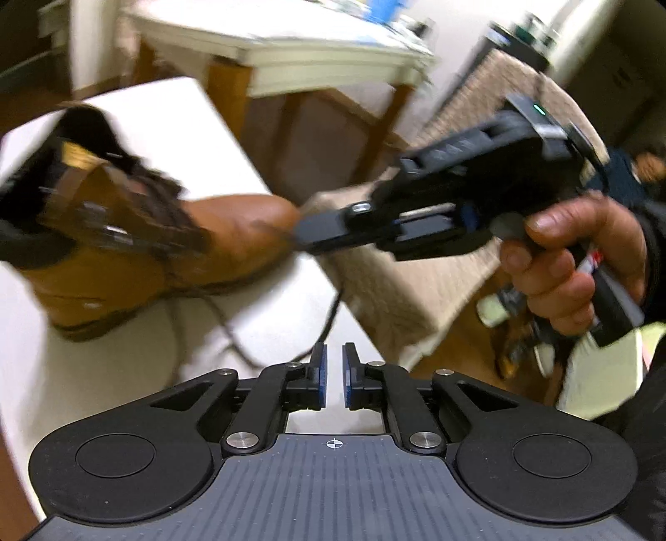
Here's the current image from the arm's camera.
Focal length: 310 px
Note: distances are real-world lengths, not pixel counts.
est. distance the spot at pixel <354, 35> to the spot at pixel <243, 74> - 0.392 m
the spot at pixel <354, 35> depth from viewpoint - 0.688 m
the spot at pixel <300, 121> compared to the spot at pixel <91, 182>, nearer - the spot at pixel <91, 182>
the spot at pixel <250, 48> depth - 0.462 m
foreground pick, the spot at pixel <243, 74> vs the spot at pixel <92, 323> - the spot at pixel <92, 323>
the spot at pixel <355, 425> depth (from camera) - 0.246 m
